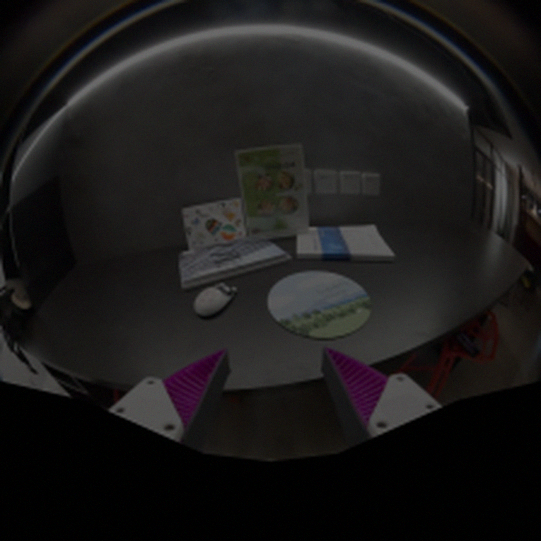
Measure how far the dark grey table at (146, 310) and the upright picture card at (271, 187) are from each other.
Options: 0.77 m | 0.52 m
0.52 m
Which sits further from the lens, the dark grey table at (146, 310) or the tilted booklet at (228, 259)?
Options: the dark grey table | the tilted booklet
the tilted booklet
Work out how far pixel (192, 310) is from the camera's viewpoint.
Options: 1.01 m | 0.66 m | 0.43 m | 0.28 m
0.43 m
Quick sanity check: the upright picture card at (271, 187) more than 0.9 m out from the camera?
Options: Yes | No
No
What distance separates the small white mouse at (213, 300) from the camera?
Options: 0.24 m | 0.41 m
0.41 m
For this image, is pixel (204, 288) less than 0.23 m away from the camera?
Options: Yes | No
No
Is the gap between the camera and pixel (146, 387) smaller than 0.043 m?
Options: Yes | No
No
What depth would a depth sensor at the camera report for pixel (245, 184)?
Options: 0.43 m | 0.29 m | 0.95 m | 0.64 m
0.64 m
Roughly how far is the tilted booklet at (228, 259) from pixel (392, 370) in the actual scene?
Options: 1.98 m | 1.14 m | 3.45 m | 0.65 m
1.14 m
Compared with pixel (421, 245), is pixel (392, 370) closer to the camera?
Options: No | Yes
No
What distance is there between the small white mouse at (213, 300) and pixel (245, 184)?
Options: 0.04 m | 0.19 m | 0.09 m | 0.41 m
0.41 m
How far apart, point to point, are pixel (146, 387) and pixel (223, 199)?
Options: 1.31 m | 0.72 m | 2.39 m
0.72 m
